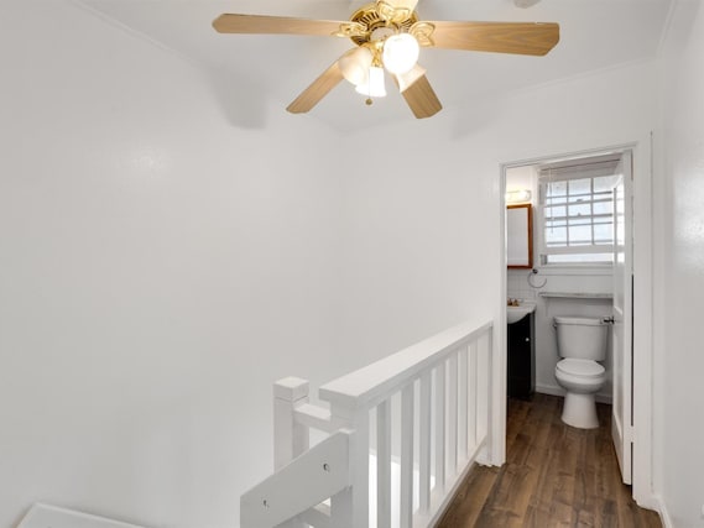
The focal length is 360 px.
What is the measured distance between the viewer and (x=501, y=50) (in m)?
1.27

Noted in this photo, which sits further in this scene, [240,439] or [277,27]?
[240,439]

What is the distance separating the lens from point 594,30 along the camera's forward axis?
1591 millimetres

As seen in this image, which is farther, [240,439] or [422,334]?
[422,334]

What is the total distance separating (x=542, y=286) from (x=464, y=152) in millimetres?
1778

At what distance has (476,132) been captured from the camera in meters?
2.31

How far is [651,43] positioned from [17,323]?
286cm

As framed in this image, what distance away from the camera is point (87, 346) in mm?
1424

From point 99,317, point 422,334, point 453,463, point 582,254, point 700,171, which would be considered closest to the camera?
point 700,171

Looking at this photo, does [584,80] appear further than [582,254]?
No

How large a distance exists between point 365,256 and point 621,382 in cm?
179

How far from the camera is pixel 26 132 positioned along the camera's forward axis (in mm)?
1272

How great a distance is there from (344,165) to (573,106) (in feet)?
5.10

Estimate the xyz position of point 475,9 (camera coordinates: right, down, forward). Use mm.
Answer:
(490, -1010, 1438)

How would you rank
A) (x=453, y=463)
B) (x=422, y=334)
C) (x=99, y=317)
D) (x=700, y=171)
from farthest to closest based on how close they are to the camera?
(x=422, y=334) > (x=453, y=463) > (x=99, y=317) > (x=700, y=171)

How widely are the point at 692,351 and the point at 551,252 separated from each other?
2.32 m

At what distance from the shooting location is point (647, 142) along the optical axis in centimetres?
183

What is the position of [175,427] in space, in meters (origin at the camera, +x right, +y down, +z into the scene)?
(-0.84, 0.78, 1.71)

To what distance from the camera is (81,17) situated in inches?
55.6

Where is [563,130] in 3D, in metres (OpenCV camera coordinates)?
(1.19, -0.75, 2.04)

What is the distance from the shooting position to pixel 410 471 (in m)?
1.30

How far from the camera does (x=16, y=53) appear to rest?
1.25 m

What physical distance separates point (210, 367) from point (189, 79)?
147 cm
